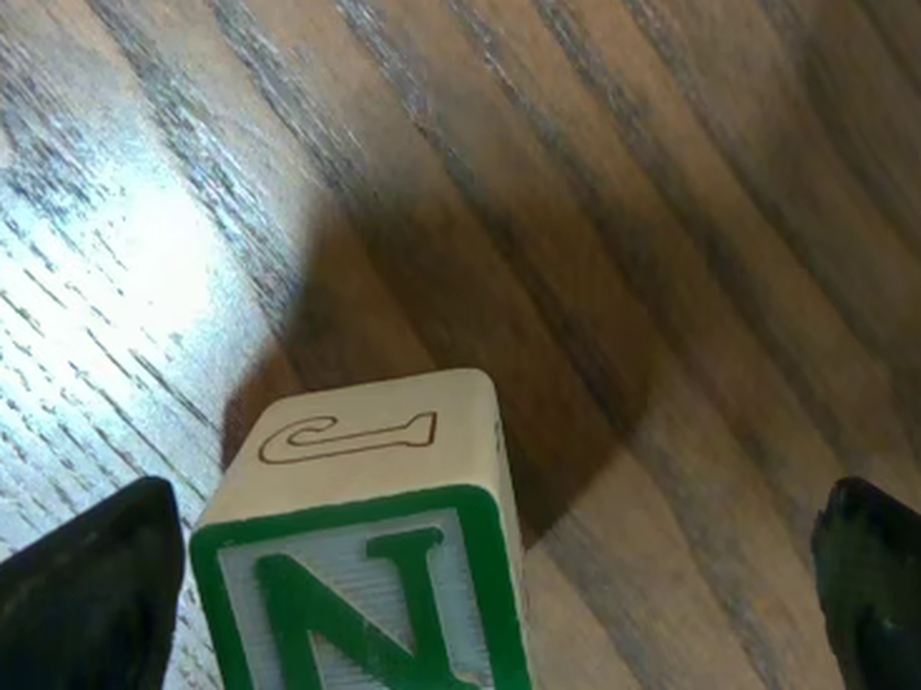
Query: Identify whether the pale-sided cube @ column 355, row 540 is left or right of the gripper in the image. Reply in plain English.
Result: The lateral correction needed for the pale-sided cube @ column 355, row 540 is to the left.
